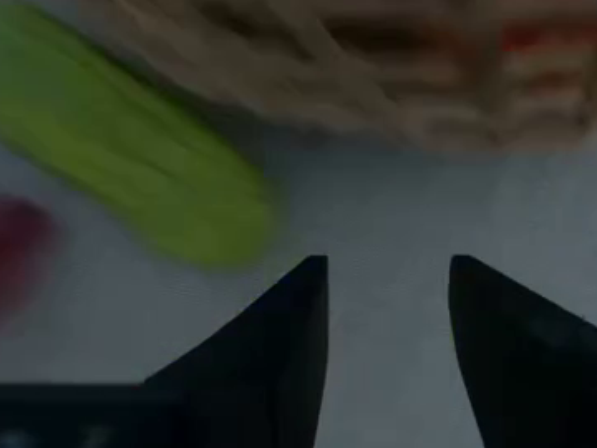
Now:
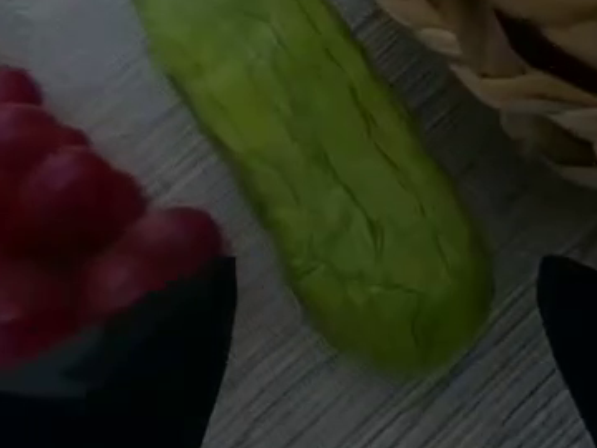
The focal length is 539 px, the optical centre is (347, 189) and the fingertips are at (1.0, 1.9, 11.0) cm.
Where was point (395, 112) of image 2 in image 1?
[166, 102]
